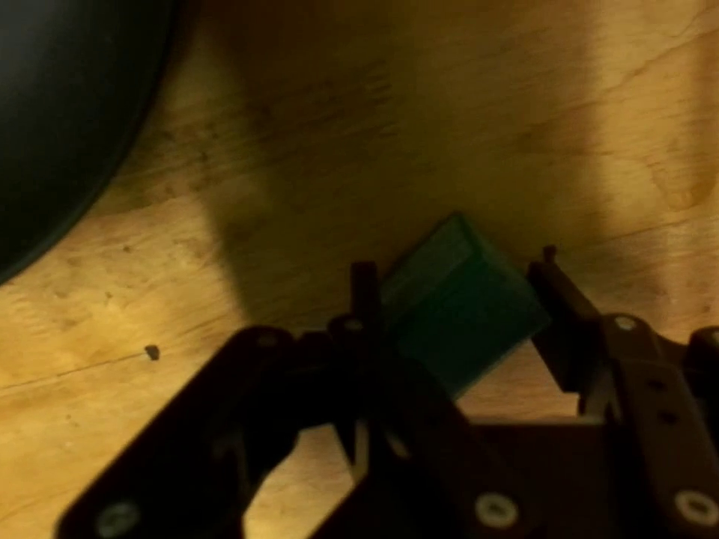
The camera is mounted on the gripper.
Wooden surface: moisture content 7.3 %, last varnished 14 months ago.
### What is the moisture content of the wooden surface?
7.3 %

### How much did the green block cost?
The photo doesn't show a price, so I can't tell what it cost.

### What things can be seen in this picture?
A green block, a dark gripper, a wooden surface and part of a dark object with a curved edge.

### Is the square located at (468, 314) in front of the spot at (76, 426), as seen from the camera? Reply YES or NO.
YES.

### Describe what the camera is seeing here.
A dark gripper reaches in from the bottom of the view, with a green block between its fingers. Below them is a yellowish-brown wooden surface with grain lines and a few dark marks. Part of a dark, round-edged object shows in the upper left corner.

### What's the distance from my viewpoint to the spot at (177, 233) (centimeters)? Tell me briefly.
Estimated at 17.5 cm.

